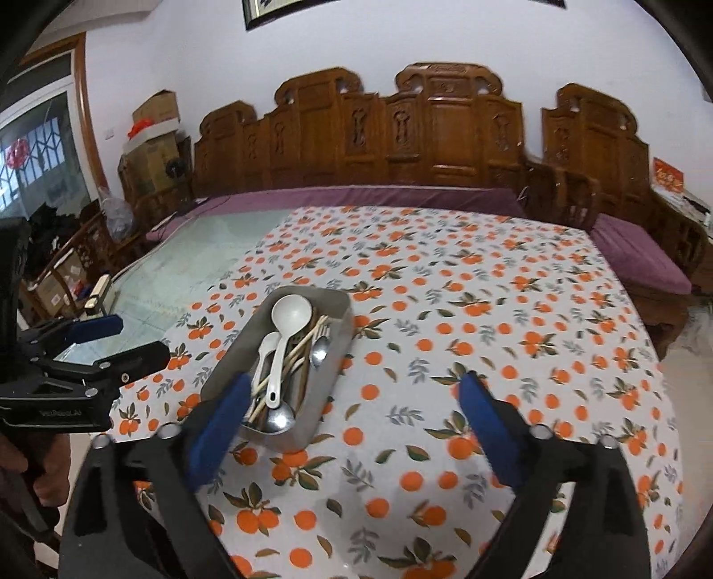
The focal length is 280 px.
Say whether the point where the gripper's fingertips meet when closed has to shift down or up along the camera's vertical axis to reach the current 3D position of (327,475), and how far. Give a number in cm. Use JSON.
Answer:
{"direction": "down", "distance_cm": 13.3}

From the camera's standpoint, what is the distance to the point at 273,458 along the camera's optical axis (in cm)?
24.4

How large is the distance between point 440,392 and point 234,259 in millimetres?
541

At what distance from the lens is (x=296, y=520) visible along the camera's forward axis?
0.623ft

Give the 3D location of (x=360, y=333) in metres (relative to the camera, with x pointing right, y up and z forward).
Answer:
(0.007, -0.044, 0.372)

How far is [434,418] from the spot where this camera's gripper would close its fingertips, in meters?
0.179

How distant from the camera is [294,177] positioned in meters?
1.429

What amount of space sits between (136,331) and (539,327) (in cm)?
74.1

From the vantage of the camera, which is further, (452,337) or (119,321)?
(452,337)

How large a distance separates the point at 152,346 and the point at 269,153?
1.615 m

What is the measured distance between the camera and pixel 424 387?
0.294 m

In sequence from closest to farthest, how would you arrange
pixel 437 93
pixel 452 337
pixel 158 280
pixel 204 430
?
pixel 204 430
pixel 452 337
pixel 158 280
pixel 437 93

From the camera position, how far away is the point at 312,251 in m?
0.570

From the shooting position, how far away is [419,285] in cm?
43.9

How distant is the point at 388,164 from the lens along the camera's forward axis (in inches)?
48.37

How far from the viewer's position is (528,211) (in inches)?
34.34

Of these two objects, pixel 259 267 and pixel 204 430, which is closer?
pixel 204 430

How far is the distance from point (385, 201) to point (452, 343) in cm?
86.7

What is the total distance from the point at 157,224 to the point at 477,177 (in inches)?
76.85

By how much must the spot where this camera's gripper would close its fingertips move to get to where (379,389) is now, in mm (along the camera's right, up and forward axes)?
(26, -64, 172)

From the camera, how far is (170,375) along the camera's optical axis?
34.1 centimetres

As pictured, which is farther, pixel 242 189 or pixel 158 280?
pixel 242 189

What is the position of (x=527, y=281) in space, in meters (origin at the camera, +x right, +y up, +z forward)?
(0.303, 0.034, 0.412)

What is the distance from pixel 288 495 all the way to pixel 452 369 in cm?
23.0

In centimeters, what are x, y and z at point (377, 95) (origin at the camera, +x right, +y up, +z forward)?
(11.1, 102.3, 108.7)

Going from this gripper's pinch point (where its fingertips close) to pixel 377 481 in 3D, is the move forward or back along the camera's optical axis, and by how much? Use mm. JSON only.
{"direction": "forward", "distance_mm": 88}

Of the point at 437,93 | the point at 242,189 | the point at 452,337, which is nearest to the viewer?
the point at 452,337
